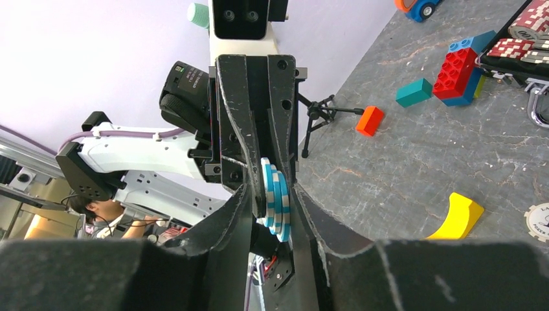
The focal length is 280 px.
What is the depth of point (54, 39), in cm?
63.4
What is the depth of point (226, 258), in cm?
6.4
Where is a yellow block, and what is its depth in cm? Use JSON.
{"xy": [465, 210], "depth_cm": 29.9}
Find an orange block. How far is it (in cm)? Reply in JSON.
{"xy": [372, 116], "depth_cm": 51.7}
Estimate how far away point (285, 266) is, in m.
0.513
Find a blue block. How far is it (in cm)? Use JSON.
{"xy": [462, 100], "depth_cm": 37.1}
